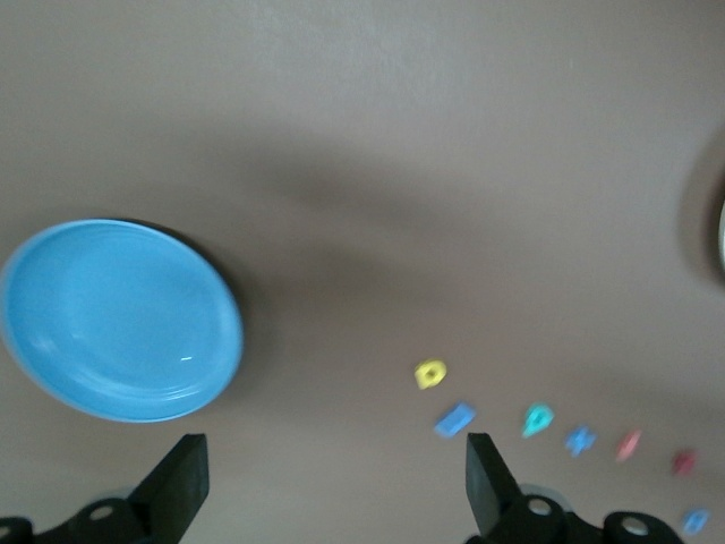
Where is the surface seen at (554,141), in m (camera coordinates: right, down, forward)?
(0.157, -0.113, 0.363)

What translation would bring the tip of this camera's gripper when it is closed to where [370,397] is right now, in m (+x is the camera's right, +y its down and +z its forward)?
(0.015, 0.060, 0.283)

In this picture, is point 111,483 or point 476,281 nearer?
point 476,281

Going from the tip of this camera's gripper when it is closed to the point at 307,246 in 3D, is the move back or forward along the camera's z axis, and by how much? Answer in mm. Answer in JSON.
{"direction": "forward", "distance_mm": 221}

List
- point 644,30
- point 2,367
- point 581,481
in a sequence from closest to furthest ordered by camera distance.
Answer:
point 644,30
point 2,367
point 581,481

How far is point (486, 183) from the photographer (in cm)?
37.3

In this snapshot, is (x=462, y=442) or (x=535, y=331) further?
(x=462, y=442)

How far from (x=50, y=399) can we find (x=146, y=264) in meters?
0.186

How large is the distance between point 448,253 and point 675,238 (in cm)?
21.2

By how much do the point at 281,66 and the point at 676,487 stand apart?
626 millimetres

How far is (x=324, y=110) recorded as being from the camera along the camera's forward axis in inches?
13.59

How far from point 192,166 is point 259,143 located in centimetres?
5.9

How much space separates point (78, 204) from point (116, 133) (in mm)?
70

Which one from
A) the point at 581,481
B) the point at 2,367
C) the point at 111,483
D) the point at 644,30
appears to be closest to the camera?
the point at 644,30

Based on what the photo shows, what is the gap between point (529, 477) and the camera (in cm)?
50.0

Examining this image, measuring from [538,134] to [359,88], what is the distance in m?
0.151

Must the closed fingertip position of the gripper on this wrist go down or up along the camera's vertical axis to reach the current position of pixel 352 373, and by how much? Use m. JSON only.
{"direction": "down", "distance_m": 0.033}

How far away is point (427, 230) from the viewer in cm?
38.5

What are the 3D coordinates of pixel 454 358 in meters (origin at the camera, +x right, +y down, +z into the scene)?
(0.088, 0.081, 0.436)

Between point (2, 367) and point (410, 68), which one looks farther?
point (2, 367)

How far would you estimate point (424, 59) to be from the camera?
1.099 ft

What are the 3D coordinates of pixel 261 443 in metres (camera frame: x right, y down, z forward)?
(-0.111, 0.176, 0.463)

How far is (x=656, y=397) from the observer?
0.467 metres

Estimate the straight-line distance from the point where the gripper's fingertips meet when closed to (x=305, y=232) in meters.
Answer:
0.242

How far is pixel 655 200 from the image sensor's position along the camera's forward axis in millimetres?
386

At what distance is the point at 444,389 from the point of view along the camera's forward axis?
448 mm

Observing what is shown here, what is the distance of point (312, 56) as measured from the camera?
0.330m
